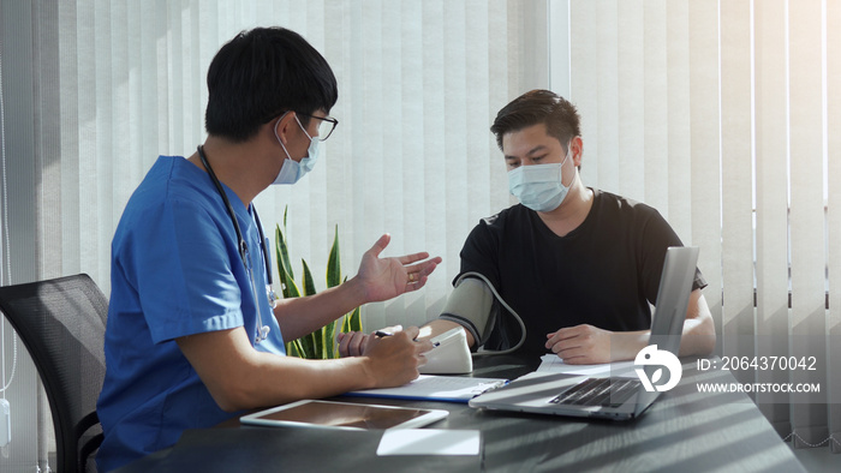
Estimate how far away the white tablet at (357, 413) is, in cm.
100.7
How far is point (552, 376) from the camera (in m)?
1.087
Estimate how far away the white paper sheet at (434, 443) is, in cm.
83.4
